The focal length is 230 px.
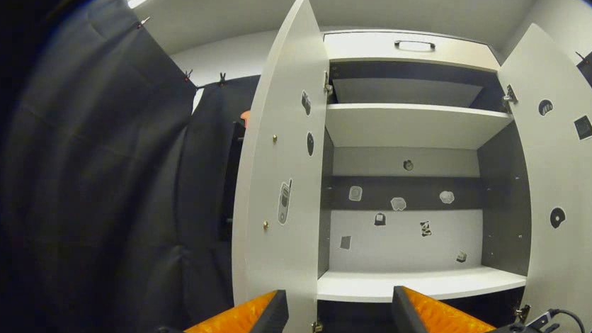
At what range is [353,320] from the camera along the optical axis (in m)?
0.587

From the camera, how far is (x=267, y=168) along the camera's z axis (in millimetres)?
257

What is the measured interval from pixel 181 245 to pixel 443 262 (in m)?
1.117

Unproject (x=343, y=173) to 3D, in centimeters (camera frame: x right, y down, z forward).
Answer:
(16.9, 2.9, 78.9)

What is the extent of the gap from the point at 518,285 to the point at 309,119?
63.1 cm

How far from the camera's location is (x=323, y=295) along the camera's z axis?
41.0 centimetres

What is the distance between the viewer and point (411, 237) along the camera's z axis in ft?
2.131

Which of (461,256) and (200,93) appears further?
(200,93)

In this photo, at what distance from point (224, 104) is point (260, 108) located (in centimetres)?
116.1

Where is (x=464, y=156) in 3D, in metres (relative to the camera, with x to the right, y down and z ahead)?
(0.614, -0.057, 0.672)

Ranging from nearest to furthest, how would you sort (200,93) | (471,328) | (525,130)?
(471,328), (525,130), (200,93)

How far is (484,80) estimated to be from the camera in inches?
19.27

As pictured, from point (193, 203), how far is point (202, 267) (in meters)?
0.362

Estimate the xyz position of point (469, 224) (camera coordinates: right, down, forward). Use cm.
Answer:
(60.1, 22.4, 59.6)

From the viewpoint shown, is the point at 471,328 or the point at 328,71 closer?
the point at 471,328

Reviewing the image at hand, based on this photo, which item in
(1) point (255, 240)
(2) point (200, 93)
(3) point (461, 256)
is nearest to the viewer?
(1) point (255, 240)

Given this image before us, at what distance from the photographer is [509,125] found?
41.4cm

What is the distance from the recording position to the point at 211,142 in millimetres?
1168

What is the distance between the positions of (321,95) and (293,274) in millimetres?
435

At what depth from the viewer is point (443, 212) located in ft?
2.099

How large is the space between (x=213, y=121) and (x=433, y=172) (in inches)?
44.55

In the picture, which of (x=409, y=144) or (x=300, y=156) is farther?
(x=409, y=144)

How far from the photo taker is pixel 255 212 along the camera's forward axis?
226 millimetres
